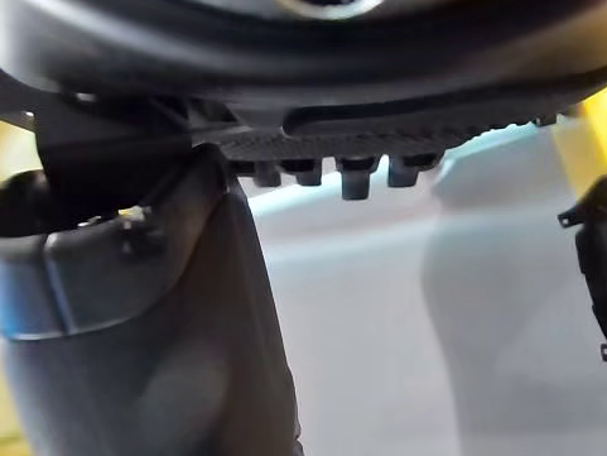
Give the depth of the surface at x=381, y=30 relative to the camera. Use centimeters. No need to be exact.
About 6 centimeters from the camera.
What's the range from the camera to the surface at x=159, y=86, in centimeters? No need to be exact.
Estimated at 6 centimeters.
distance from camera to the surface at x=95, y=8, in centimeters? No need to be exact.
Its depth is about 5 centimeters.
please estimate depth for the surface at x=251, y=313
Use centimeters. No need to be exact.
Maybe 8 centimeters.
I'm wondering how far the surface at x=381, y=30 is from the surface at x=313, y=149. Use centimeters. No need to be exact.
Close to 3 centimeters.
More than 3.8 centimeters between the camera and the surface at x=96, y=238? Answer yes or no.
Yes
